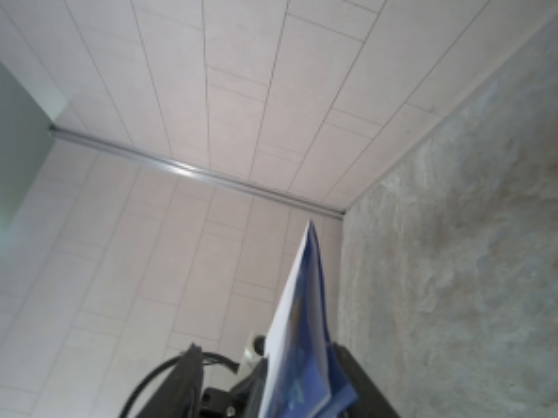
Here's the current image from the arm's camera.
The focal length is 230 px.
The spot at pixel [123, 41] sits 0.457 m from the camera.
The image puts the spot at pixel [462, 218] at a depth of 0.363 m.
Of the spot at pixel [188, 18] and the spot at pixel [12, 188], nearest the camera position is the spot at pixel [188, 18].
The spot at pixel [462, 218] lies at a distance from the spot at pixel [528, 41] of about 0.239 m.
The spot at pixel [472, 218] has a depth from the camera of 0.346 m.
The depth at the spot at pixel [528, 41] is 0.360 m.
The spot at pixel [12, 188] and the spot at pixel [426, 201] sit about 1.003 m from each other.
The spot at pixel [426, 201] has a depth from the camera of 0.442 m.
